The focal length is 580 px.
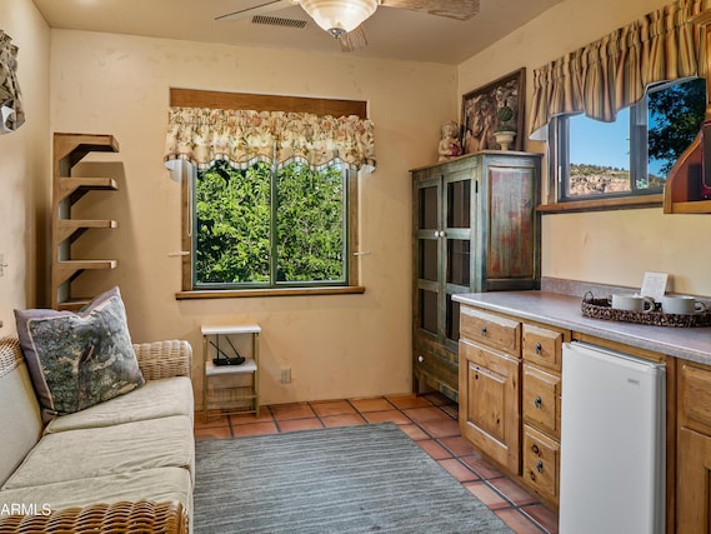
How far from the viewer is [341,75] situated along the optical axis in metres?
4.45

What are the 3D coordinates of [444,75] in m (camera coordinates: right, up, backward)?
(0.72, 1.54, -4.68)

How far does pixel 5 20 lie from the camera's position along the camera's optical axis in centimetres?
293

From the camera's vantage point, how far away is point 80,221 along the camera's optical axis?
11.5 ft

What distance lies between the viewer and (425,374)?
174 inches

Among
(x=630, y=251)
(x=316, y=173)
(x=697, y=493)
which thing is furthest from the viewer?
(x=316, y=173)

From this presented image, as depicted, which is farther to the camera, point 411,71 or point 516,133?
point 411,71

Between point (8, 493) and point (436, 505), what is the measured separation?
69.2 inches

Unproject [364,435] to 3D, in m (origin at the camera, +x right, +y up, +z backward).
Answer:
(0.06, -1.07, -3.68)

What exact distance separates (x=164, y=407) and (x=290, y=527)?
769 millimetres

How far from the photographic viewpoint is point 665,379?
1907 millimetres

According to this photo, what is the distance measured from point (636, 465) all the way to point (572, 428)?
1.09ft

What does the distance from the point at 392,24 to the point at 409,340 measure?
235 cm

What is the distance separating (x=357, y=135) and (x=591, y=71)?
1.81 m

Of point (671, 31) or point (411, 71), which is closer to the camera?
point (671, 31)

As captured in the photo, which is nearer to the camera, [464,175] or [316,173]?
[464,175]

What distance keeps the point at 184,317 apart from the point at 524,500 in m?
2.57

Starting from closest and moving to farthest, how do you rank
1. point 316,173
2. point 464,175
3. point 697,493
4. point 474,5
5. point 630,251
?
point 697,493, point 474,5, point 630,251, point 464,175, point 316,173

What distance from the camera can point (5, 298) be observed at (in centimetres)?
298

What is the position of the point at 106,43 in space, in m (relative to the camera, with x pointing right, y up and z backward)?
(-1.70, 1.53, -3.99)

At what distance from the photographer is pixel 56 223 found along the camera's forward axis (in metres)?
3.44

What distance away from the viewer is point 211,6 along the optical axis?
349 centimetres

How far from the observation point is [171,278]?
4146 mm
